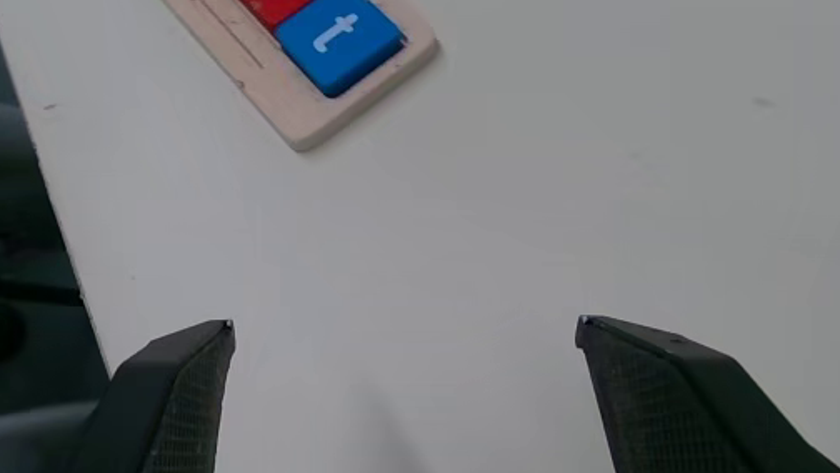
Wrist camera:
### Before I do anything, I need to know how wide the small blue block at (340,37) is. Measure in inches. Digits only.
1.3

### How much distance separates the camera from the small blue block at (340,37) in inches? Digits only.
8.6

